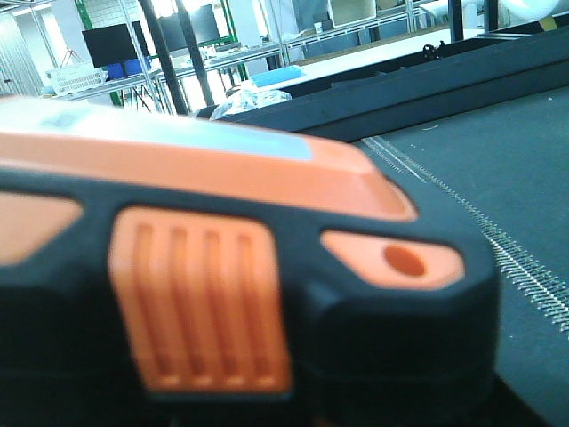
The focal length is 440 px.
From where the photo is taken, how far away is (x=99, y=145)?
0.073m

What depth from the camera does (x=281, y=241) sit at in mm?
65

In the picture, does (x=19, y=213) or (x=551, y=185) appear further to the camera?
(x=551, y=185)

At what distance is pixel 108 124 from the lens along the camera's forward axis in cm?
8.3

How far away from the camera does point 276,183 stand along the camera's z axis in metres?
0.074

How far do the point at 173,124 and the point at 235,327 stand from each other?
45 mm

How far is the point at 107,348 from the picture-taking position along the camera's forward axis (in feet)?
0.198

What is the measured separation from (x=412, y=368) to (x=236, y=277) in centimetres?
3.5

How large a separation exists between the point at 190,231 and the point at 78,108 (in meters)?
0.048

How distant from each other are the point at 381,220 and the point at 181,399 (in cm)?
4.1

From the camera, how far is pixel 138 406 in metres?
0.066

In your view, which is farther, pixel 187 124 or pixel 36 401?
pixel 187 124

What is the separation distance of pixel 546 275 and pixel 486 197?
13.1 centimetres

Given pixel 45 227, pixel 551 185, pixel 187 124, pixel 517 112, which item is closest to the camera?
pixel 45 227

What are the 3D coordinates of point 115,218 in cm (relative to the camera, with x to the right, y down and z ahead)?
(-2.4, 0.3, 6.3)

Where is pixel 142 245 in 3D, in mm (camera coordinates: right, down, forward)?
(-19, 6, 61)

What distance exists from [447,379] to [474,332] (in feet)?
0.034

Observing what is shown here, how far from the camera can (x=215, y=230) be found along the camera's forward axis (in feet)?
0.211

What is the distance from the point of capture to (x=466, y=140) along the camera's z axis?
1.893ft

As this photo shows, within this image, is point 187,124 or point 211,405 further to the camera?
point 187,124

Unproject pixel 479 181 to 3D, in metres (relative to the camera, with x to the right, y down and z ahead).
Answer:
(0.203, -0.020, 0.462)

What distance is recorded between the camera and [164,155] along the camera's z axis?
0.073 m

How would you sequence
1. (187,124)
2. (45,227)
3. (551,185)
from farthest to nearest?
1. (551,185)
2. (187,124)
3. (45,227)
